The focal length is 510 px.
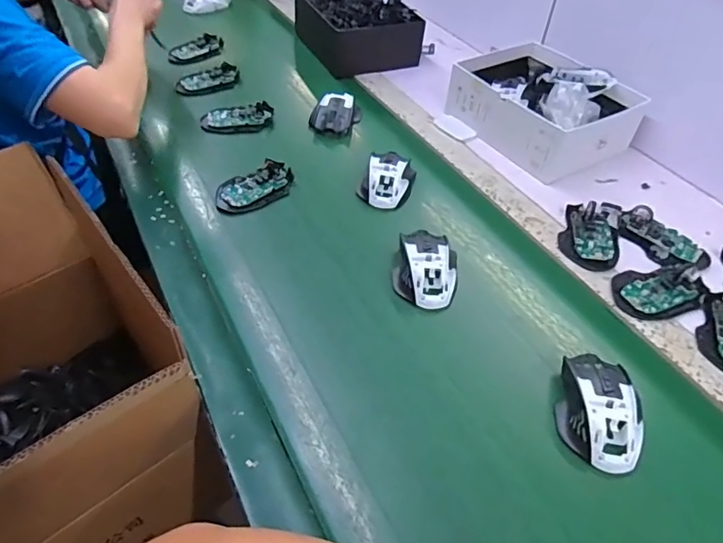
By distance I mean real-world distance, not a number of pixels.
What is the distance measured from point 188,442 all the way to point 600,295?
1.642 ft

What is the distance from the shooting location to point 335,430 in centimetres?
48.4

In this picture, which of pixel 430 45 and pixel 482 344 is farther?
pixel 430 45

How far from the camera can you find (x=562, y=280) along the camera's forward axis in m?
0.63

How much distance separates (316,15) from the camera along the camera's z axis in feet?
3.21

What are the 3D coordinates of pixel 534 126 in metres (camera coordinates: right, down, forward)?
(0.249, -0.208, 0.747)

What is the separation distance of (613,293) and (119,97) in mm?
657

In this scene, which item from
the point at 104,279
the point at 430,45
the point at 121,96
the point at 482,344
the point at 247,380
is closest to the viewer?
the point at 247,380

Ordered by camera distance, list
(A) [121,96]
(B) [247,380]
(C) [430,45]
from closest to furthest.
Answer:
1. (B) [247,380]
2. (A) [121,96]
3. (C) [430,45]

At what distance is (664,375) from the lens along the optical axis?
53.6cm

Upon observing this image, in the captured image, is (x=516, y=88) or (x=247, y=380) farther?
(x=516, y=88)

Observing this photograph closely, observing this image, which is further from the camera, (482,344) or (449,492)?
(482,344)

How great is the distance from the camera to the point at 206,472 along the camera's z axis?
25.78 inches

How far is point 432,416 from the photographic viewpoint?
1.635 feet

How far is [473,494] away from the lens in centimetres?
45.1

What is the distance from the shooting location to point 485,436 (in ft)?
1.59

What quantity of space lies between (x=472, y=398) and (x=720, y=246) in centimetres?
42.8

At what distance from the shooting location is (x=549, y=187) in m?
0.75

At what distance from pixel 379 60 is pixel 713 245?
63.3 centimetres

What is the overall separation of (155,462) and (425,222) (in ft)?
1.41

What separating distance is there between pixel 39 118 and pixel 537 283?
2.188ft

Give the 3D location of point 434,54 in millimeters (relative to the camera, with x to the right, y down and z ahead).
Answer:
(147, -441, 1048)

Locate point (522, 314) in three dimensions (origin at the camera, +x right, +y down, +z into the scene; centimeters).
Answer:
(18.2, 4.8, 58.6)
